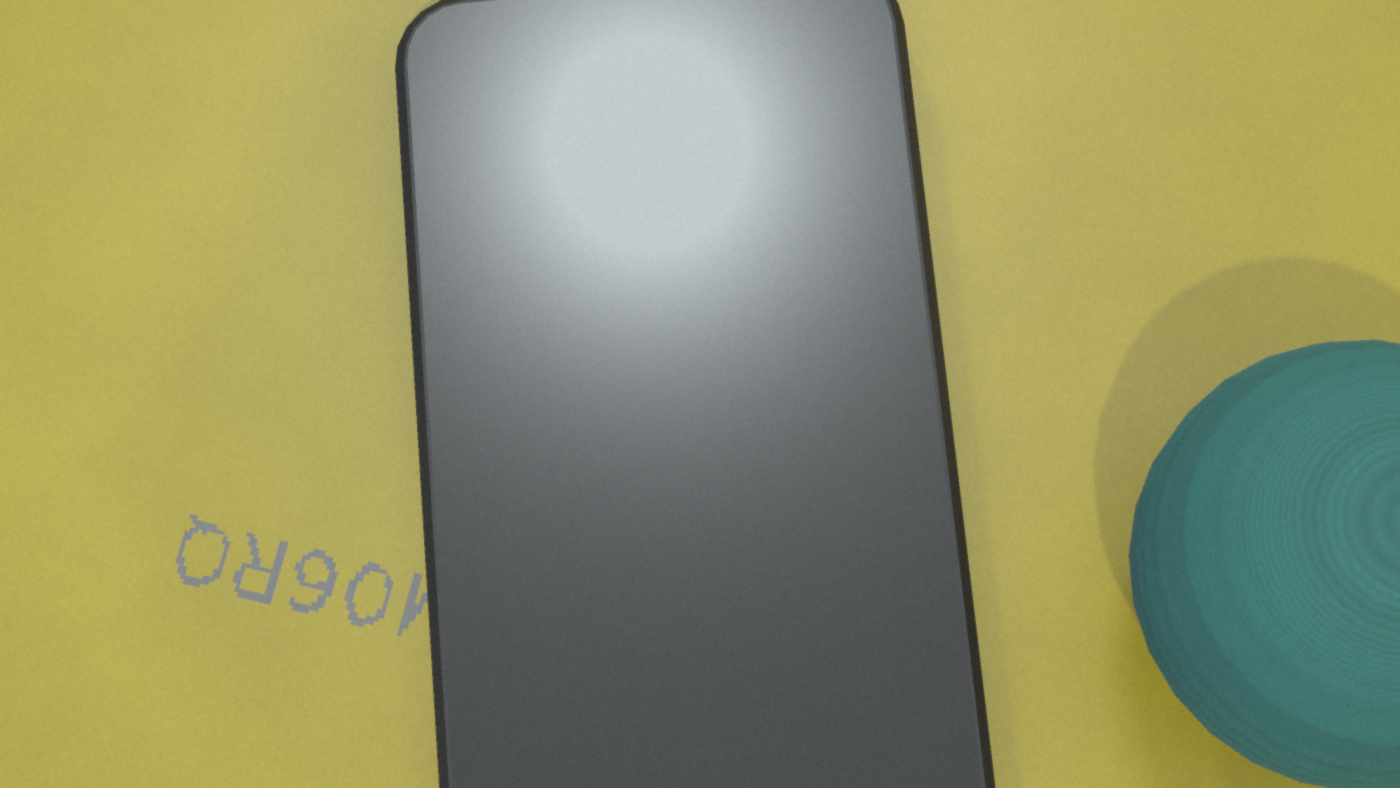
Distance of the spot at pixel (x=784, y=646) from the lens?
approximately 32 cm
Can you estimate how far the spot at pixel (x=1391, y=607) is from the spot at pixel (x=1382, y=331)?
approximately 8 cm
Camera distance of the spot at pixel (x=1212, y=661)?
approximately 29 cm
